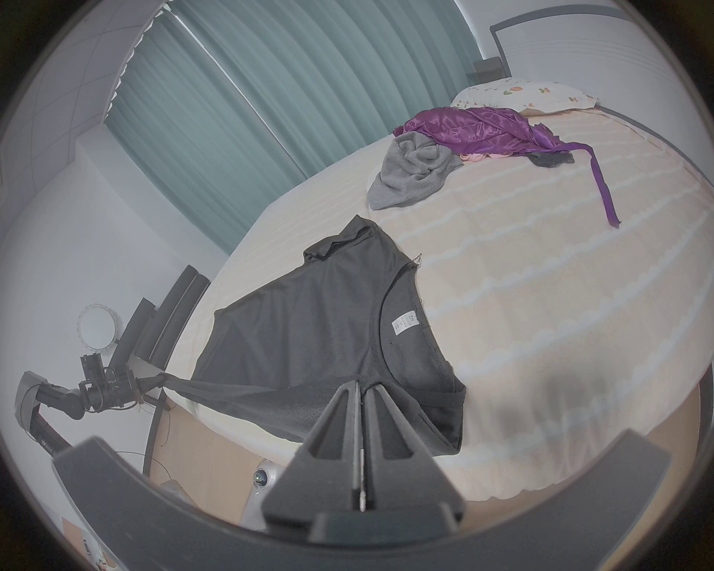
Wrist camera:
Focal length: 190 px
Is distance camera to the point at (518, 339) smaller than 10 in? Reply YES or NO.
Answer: YES
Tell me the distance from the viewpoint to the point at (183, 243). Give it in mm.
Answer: Roughly 1846 mm from the viewpoint.
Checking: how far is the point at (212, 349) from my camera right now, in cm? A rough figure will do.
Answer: Roughly 43 cm from the viewpoint.
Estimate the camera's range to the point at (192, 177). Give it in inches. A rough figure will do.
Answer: It's roughly 59 in from the lens.
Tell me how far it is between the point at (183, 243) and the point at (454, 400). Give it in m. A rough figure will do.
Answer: They're about 2.86 m apart.
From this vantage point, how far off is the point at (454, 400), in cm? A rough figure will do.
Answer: Somewhere near 14 cm.
